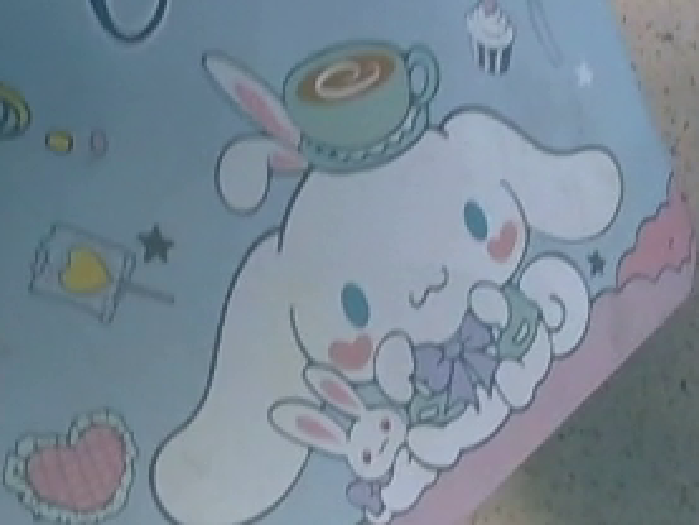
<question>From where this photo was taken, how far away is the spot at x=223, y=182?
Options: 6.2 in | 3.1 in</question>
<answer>6.2 in</answer>
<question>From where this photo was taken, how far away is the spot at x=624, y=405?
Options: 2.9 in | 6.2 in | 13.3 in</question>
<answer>13.3 in</answer>
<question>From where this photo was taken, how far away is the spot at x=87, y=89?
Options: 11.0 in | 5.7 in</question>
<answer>5.7 in</answer>
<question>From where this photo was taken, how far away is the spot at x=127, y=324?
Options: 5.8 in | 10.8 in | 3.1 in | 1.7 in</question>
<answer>5.8 in</answer>
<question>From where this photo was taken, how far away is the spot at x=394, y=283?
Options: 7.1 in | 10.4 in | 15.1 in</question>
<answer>7.1 in</answer>
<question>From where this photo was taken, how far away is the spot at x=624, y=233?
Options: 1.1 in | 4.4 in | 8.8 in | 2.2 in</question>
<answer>8.8 in</answer>
